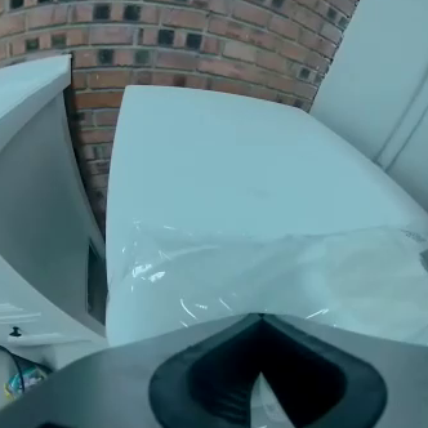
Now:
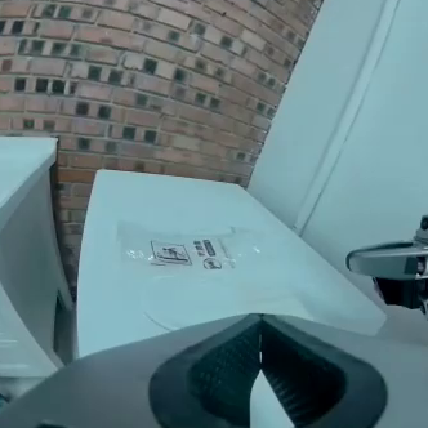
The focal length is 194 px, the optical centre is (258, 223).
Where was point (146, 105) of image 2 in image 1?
[188, 0]
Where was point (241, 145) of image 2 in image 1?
[306, 59]
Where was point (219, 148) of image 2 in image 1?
[280, 61]
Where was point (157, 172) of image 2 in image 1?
[203, 87]
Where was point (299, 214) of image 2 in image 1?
[387, 147]
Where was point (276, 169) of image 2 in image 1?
[352, 91]
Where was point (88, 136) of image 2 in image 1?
[111, 45]
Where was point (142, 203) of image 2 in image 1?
[196, 116]
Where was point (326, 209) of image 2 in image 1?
[423, 144]
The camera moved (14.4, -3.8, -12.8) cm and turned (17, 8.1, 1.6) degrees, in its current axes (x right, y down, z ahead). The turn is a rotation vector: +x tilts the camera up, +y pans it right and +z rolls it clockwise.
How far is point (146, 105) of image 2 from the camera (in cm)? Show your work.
Match in image 1: (188, 0)
Lens distortion: too large to triangulate
Estimated depth ≈ 56.3 cm
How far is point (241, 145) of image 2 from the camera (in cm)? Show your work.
Match in image 1: (306, 59)
Lens distortion: too large to triangulate
Estimated depth ≈ 86.1 cm
